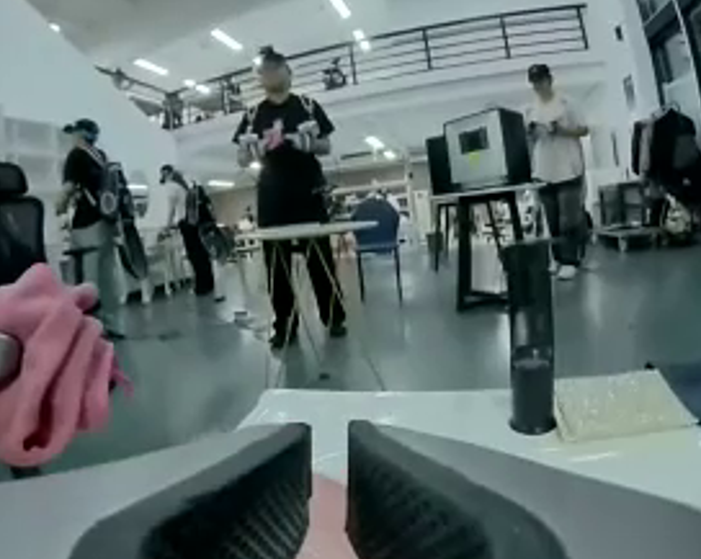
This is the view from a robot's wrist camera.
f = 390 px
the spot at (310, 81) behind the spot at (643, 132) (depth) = 7 feet
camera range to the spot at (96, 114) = 11 feet
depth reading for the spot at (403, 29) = 16 feet
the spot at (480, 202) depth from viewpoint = 8 feet
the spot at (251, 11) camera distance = 16 feet
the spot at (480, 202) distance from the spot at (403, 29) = 13 feet
